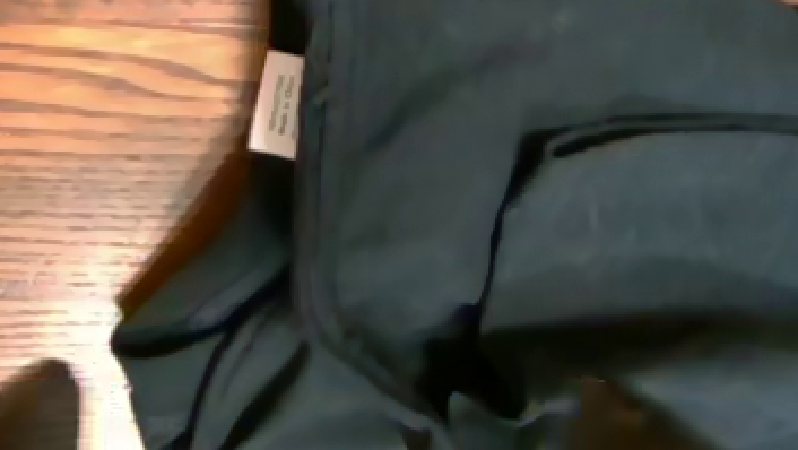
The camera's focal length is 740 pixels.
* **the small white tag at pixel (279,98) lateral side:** left
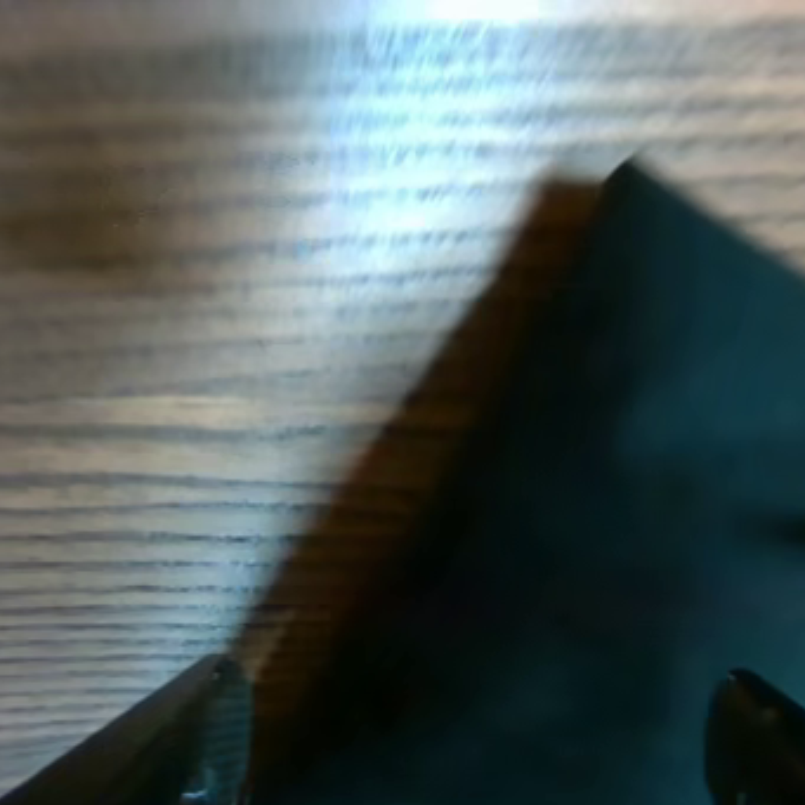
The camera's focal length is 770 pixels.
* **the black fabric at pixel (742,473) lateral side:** right
